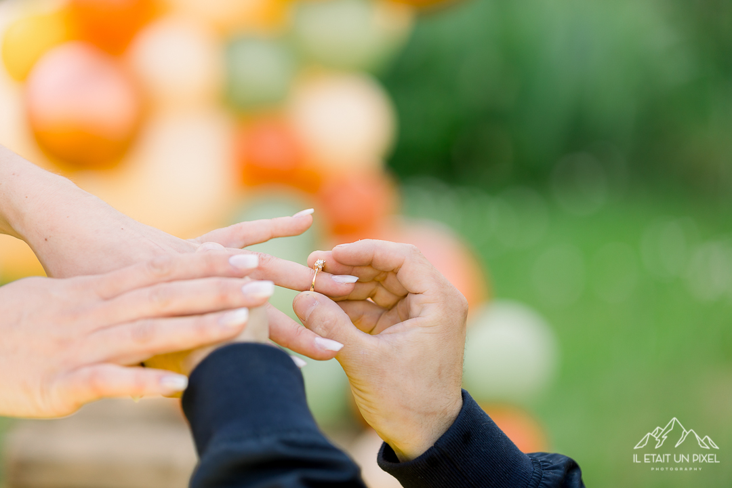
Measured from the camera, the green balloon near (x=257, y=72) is 167.4 centimetres away.
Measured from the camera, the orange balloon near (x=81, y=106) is 154.3 centimetres away.
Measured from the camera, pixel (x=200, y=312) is 94.6 centimetres away.
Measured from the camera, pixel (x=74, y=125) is 154.9 centimetres away.
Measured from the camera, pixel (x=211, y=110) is 170.6 centimetres away.
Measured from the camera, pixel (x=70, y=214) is 103.7 centimetres away.
